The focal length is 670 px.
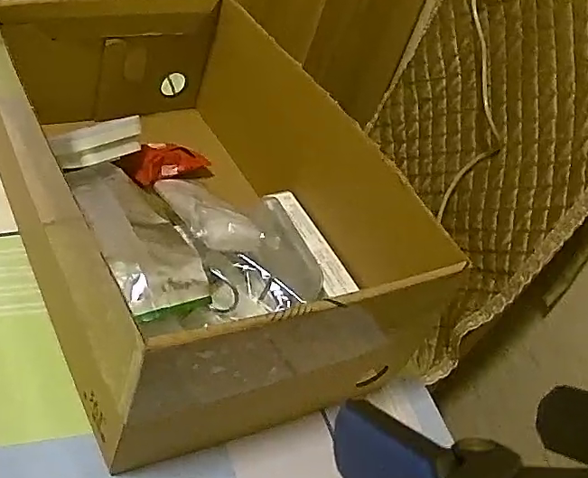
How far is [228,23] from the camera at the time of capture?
560 millimetres

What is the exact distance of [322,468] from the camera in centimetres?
41.0

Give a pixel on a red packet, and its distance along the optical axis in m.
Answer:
(168, 163), 0.543 m

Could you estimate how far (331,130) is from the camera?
478 mm

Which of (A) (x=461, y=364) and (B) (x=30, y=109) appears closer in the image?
(B) (x=30, y=109)

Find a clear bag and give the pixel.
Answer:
(247, 251)

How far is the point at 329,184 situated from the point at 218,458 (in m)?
0.209

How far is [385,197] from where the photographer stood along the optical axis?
0.443 m

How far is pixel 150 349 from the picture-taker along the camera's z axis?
10.93 inches

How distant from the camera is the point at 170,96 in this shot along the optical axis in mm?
609

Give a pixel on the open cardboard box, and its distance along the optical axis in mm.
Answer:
[274, 387], 368 mm

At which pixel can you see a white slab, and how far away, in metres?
(101, 135), 0.485 metres

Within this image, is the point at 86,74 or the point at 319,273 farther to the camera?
the point at 86,74

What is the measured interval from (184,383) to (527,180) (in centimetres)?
66.8

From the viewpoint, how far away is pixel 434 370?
96.1cm

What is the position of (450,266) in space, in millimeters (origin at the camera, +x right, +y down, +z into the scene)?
(91, 15, 383)

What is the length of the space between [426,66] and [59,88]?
2.086ft

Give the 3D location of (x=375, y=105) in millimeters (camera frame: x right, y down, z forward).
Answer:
(155, -241, 1216)

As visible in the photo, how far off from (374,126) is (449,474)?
104.2 cm

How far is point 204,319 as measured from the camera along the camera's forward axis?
0.399 metres

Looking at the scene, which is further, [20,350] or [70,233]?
[20,350]
